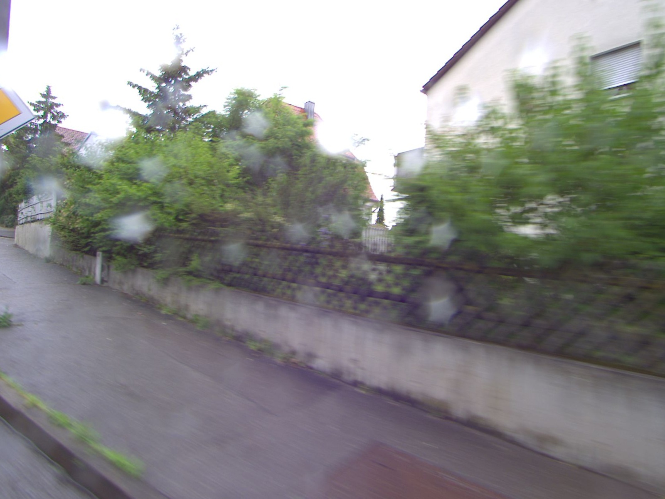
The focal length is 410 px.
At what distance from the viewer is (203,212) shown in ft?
23.4

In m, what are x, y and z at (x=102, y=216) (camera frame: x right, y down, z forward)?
(-4.40, -0.59, 7.80)

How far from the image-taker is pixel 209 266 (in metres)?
6.31

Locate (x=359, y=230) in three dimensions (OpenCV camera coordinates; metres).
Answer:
(0.67, -0.45, 10.33)

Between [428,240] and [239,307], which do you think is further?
[239,307]

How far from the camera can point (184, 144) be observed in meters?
10.1

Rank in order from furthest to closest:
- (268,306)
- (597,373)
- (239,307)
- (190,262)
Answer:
(190,262)
(239,307)
(268,306)
(597,373)

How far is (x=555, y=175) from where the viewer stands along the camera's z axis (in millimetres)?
3282

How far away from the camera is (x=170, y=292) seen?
702 cm

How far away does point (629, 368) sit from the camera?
132 inches

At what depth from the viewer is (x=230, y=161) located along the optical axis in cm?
1019

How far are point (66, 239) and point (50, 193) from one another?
8.82ft

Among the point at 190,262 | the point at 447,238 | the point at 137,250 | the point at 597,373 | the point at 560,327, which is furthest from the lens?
the point at 137,250

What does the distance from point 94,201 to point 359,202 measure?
18.5 ft

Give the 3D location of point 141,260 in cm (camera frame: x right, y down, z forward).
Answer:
(-374, 21, 798)

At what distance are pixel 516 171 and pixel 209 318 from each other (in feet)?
15.0

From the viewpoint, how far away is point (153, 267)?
7.70m

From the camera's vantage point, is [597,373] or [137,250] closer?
[597,373]

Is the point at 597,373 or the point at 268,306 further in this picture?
the point at 268,306

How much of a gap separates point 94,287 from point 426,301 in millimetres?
7812

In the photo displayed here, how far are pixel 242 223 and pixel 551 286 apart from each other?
15.9 feet

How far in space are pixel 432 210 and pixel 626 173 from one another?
5.97 ft

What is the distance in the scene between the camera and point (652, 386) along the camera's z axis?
2935mm
